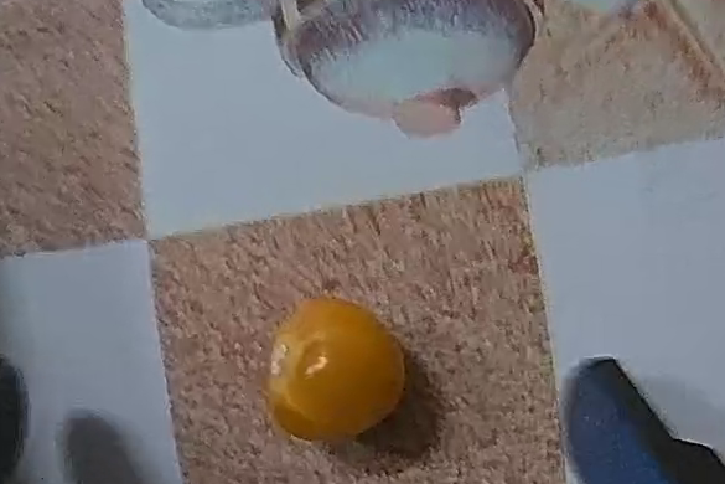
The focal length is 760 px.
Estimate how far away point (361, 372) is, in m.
0.108
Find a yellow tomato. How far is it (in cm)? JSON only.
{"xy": [332, 367], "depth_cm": 10.8}
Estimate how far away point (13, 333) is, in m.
0.131
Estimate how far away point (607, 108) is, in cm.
12.8
